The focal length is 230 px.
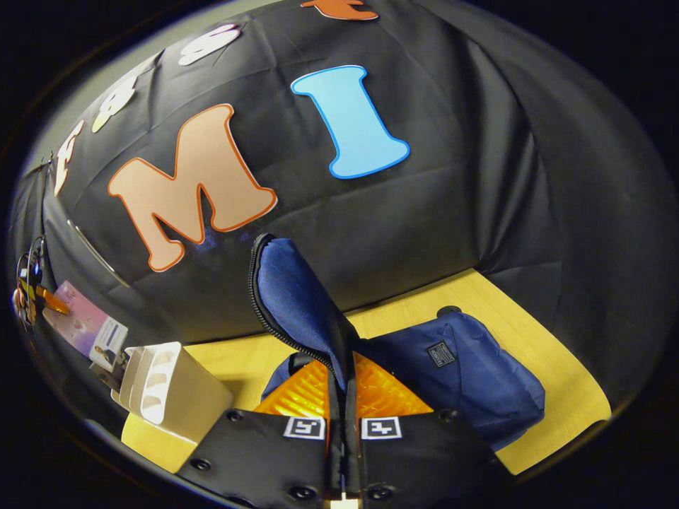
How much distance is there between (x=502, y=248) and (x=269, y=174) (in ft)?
1.93

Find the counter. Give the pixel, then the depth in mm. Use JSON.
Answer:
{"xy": [530, 346], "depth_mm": 247}

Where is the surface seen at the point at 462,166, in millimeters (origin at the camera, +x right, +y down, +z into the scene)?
(258, -215, 398)

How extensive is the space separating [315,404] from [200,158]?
0.47m

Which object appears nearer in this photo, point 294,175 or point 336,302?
point 294,175

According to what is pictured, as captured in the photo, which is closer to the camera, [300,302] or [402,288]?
[300,302]

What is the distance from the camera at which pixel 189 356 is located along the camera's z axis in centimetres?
33.6

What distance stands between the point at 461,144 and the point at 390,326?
476 mm

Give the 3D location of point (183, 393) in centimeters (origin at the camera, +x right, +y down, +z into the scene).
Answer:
(-27.7, 27.1, 25.1)

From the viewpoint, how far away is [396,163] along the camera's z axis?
1.287 ft

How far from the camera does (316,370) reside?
11.2 centimetres

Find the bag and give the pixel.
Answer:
[460,375]

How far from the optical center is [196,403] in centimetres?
26.4

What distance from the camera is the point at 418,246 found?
18.82 inches

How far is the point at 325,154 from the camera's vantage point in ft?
1.24

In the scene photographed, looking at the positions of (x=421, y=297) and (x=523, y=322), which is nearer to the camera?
(x=523, y=322)

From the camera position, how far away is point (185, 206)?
1.255ft

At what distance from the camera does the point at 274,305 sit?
108 millimetres

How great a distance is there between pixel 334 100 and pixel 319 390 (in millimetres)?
470
